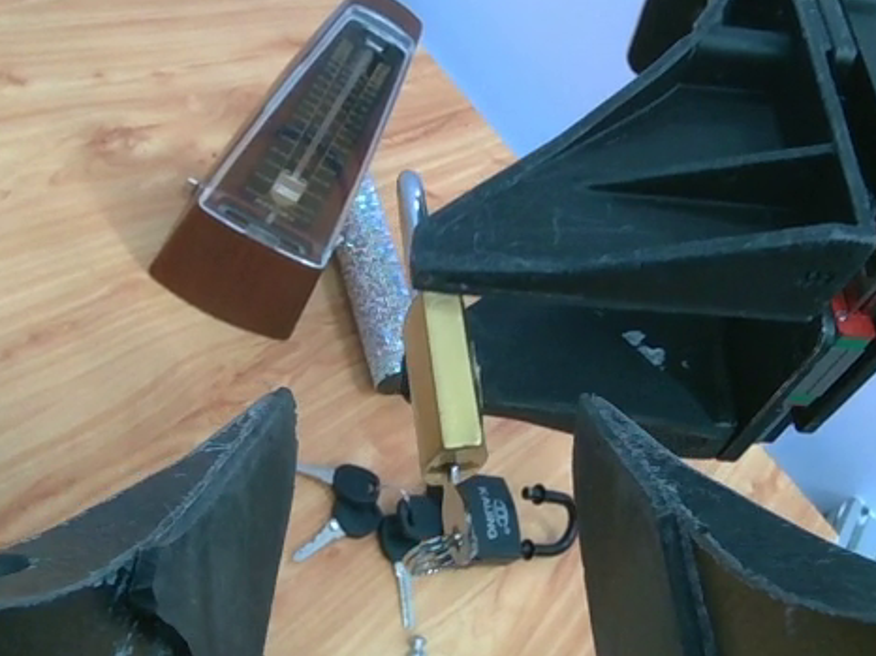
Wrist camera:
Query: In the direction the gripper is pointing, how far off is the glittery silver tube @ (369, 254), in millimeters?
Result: 290 mm.
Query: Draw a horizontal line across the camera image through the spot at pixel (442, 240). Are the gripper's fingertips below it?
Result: Yes.
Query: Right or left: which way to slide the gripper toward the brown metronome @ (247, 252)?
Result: Left.
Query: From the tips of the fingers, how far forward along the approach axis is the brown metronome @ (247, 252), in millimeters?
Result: 234 mm.
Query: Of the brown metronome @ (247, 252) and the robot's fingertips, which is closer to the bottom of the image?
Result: The robot's fingertips.
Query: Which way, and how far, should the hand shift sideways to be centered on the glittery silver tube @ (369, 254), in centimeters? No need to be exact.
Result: 5 cm left.
